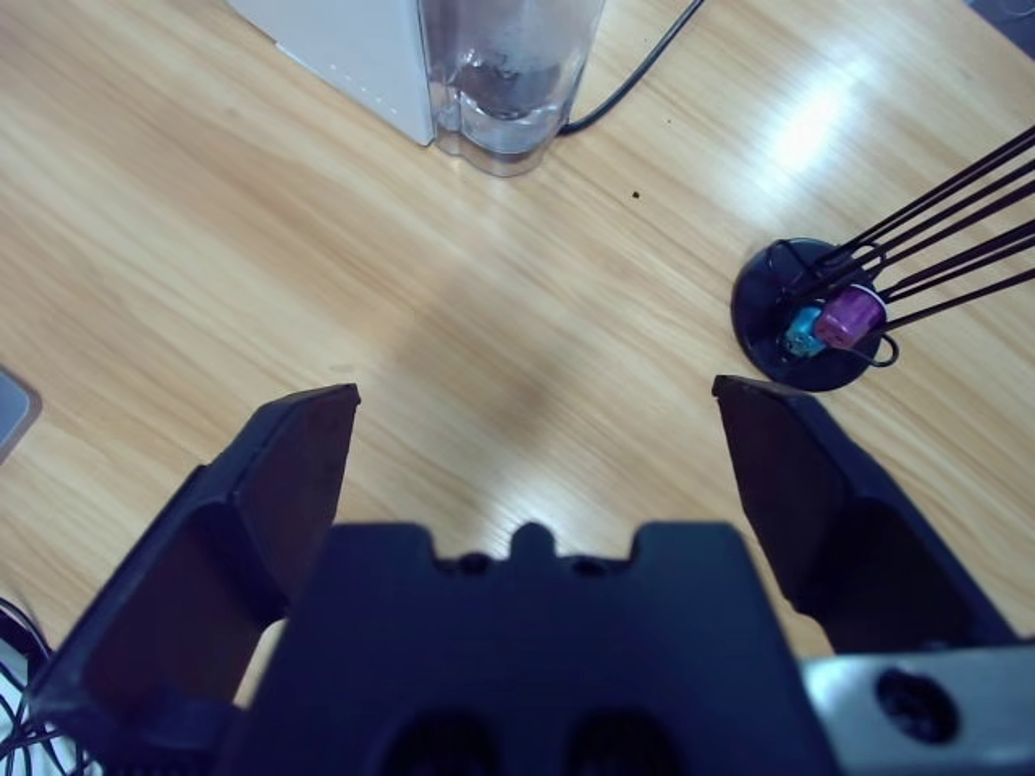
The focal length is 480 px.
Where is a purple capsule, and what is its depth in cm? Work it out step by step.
Pixel: (857, 311)
Edge pixels: (834, 300), (863, 336)
Apparent size = sqrt((863 - 834)**2 + (336 - 300)**2) = 46 px
True size ~ 2.6 cm
Distance = focal length * true size / apparent size = 480 * 2.6 / 46 = 27.1 cm
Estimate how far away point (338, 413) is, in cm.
10.6
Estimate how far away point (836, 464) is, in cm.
7.7
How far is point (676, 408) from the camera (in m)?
0.329
